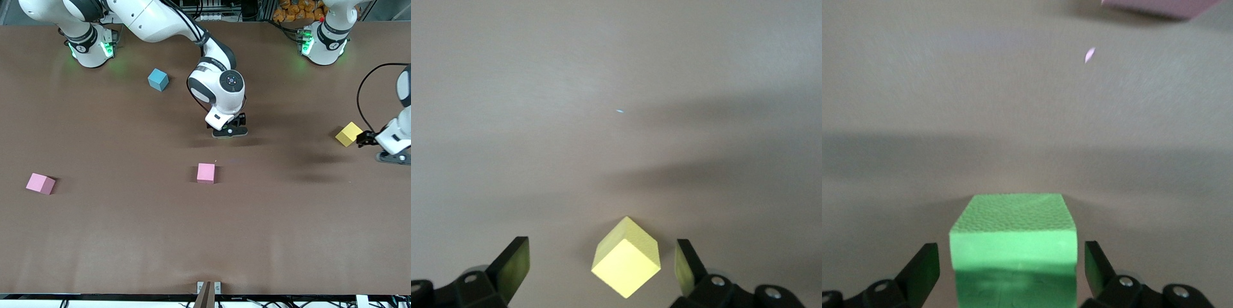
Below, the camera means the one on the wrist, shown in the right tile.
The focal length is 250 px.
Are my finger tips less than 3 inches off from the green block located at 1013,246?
Yes
